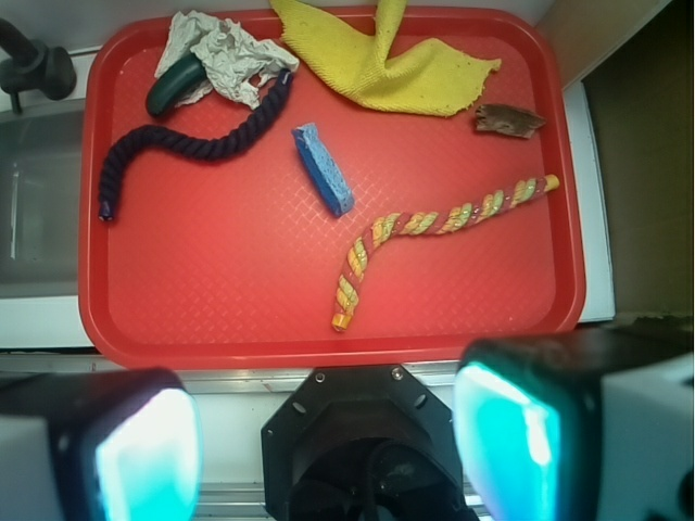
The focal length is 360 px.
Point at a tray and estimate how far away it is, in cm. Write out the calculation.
Location: (218, 305)
Endpoints: (81, 201), (572, 175)
Span in pixels = sqrt((572 - 81)**2 + (201 - 175)**2) = 492 px
Real span ~ 41.3 cm
Depth = focal length * real span / span in pixels = 360 * 41.3 / 492 = 30.2 cm
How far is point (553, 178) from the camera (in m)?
0.29
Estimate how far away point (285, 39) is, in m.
0.30
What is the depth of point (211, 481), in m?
0.28
